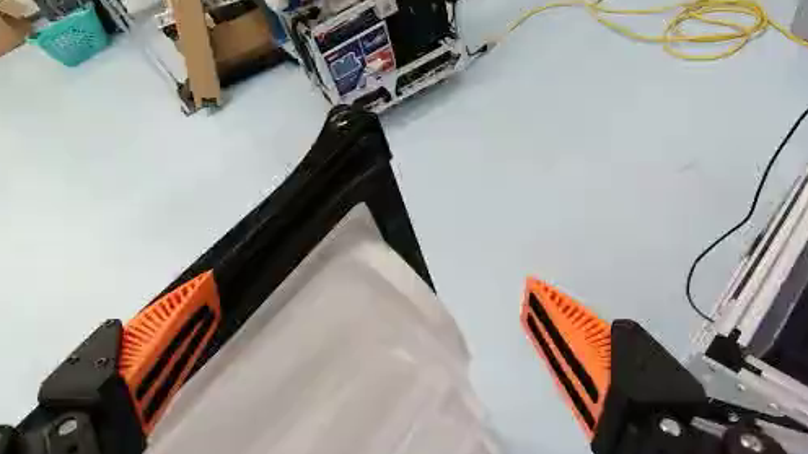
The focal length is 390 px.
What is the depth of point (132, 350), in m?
0.129
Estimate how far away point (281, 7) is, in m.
1.331
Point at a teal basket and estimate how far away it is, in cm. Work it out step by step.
Position in the image: (74, 38)
Endpoints: (48, 52), (102, 25)
Size in pixels = √((102 − 48)² + (52 − 25)²) = 60 px
True size ≈ 47.6 cm
Depth = focal length × true size ÷ size in pixels = 390 × 47.6 ÷ 60 = 309.4 cm
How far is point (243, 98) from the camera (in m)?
2.052
